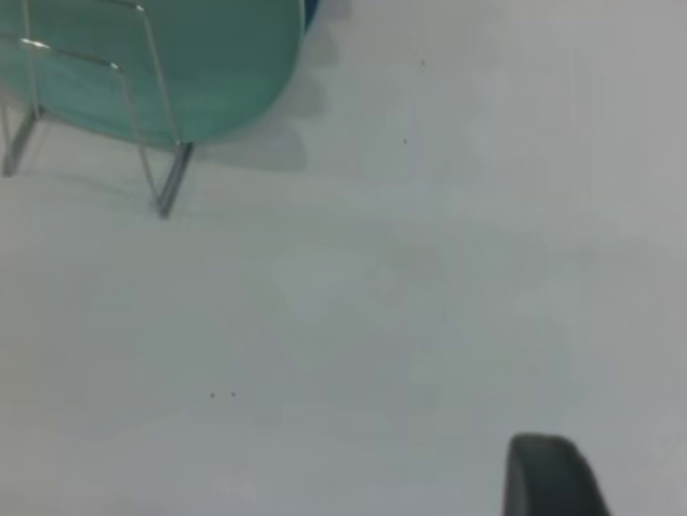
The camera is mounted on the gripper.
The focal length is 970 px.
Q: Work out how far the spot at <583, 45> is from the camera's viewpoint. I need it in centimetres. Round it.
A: Approximately 59 cm.
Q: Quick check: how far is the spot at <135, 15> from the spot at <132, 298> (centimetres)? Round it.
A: They're about 13 cm apart.
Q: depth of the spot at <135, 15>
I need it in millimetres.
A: Depth: 454 mm.
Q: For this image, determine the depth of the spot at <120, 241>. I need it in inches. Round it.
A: 19 in or so.
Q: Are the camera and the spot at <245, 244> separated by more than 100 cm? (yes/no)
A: No
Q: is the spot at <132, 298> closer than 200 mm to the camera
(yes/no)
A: No
